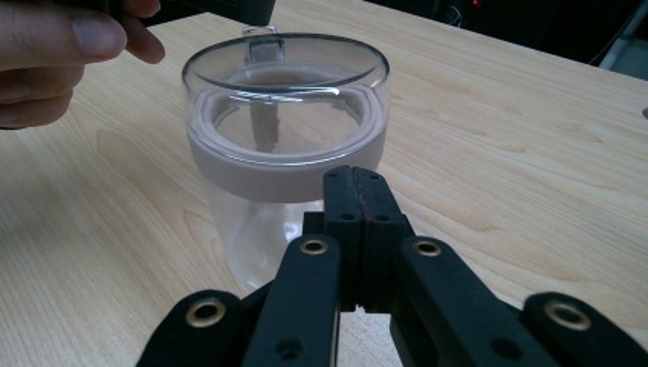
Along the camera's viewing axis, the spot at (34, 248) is 187 mm out.
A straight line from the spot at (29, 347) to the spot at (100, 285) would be 35 mm long.
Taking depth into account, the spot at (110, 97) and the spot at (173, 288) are 224 mm apart.
